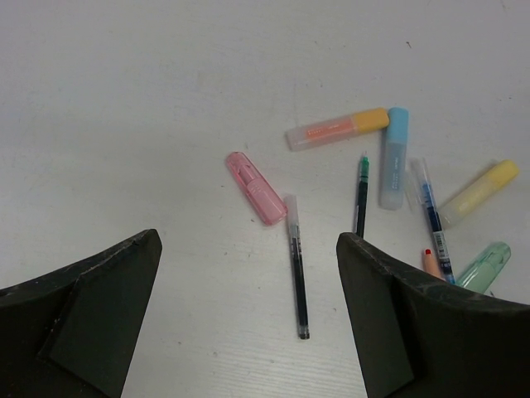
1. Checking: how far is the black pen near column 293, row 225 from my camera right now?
approximately 13.1 inches
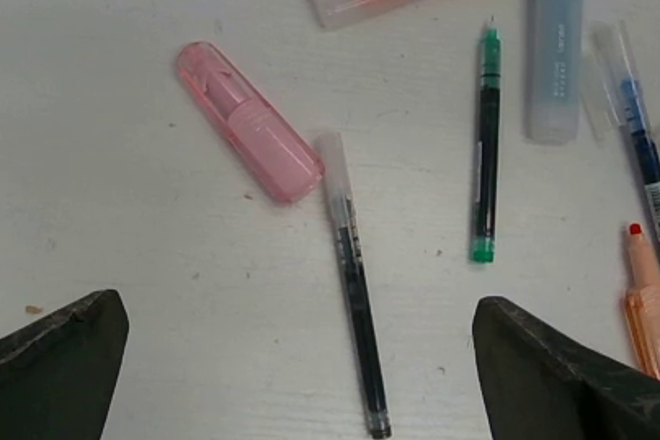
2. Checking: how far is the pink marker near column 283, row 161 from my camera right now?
approximately 11.3 inches
